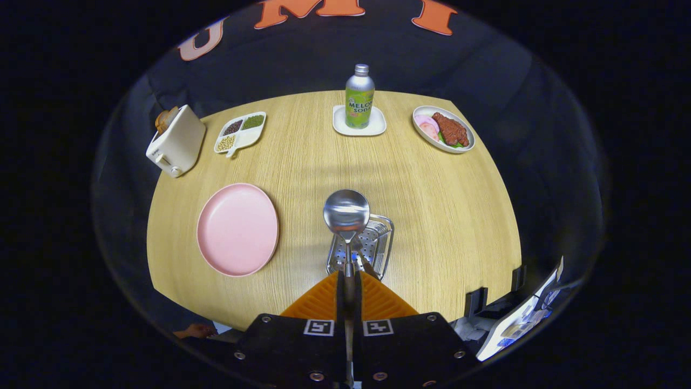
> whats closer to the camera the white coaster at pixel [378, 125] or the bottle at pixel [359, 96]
the bottle
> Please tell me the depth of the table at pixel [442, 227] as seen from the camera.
315 millimetres
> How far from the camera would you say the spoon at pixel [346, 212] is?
161 millimetres
